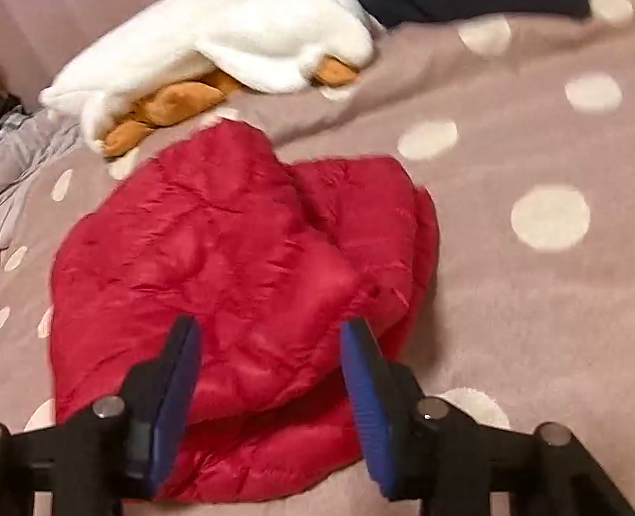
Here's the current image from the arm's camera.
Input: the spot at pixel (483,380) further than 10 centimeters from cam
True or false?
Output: true
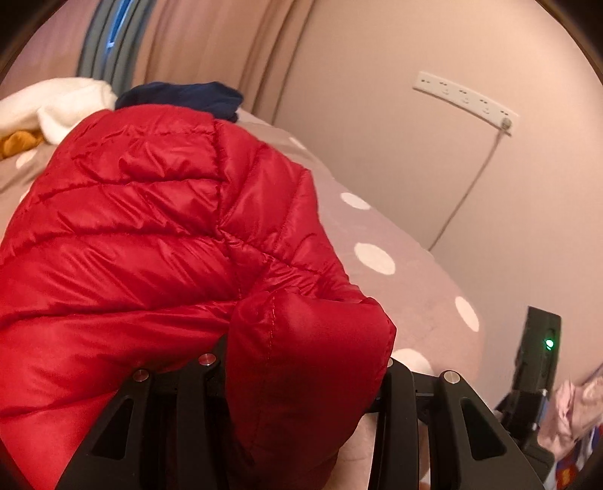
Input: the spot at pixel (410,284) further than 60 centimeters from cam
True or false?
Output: false
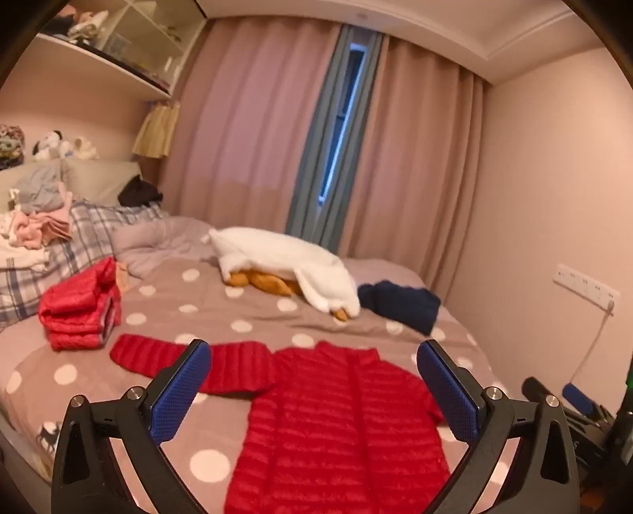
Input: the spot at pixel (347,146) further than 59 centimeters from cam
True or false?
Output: true
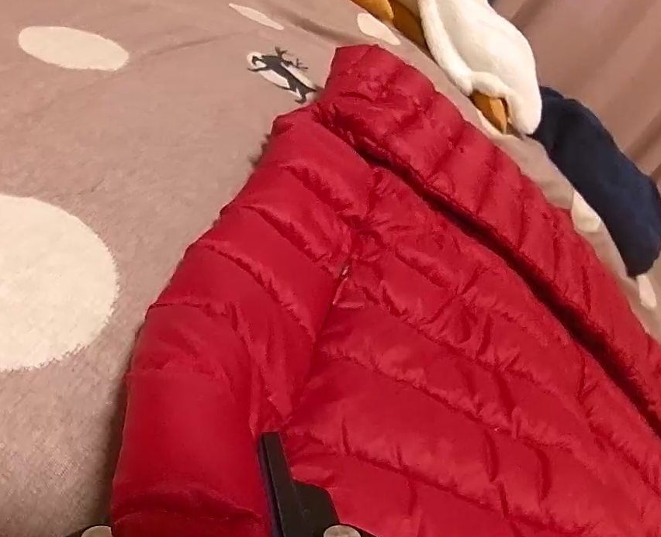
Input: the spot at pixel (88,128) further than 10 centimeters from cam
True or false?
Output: true
